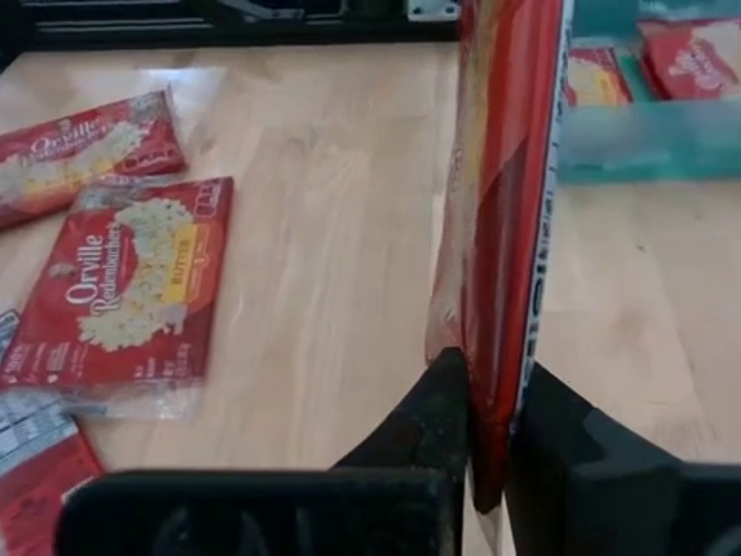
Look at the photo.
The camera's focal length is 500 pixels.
Which side, left or right, should the arm veer to deliberately nudge the popcorn bag near (108,346)?
left
Would turning the camera left reduce the error in centring the red popcorn packet near (13,176)?
yes
